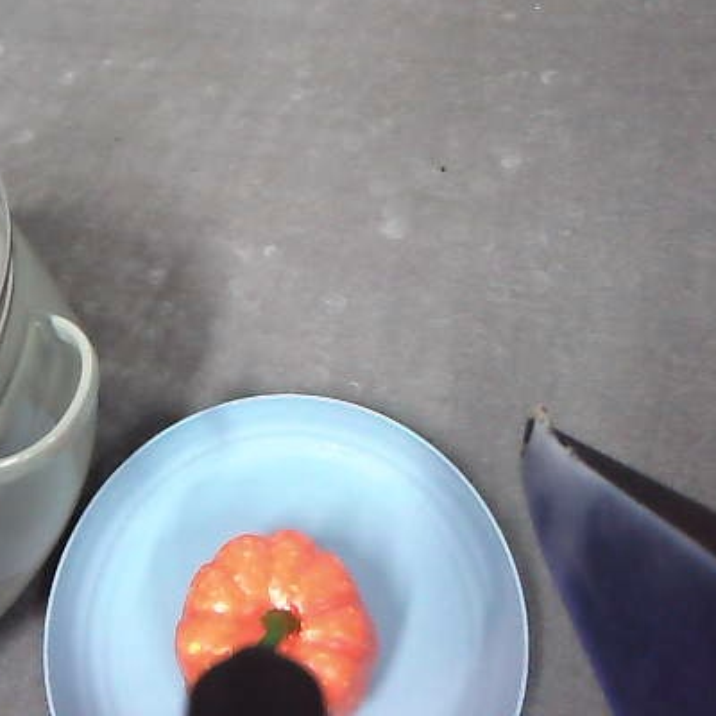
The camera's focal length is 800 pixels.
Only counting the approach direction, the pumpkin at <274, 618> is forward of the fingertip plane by 0.119 m.
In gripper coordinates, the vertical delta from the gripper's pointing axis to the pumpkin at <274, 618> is 0.151 m down.
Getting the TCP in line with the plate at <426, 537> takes 0.083 m right and 0.165 m down.
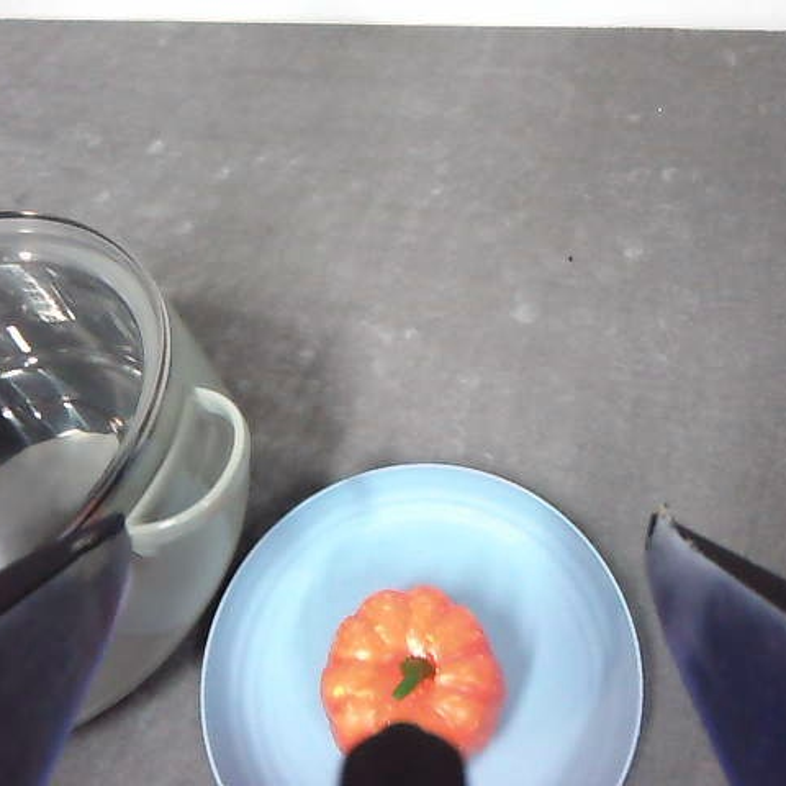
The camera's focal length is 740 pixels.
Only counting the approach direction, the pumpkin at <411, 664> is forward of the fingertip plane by 0.124 m.
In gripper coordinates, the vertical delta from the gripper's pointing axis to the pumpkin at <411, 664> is 0.139 m down.
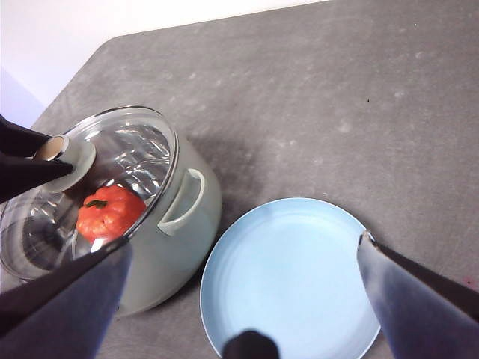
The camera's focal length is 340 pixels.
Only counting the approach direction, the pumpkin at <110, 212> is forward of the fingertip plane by 0.239 m.
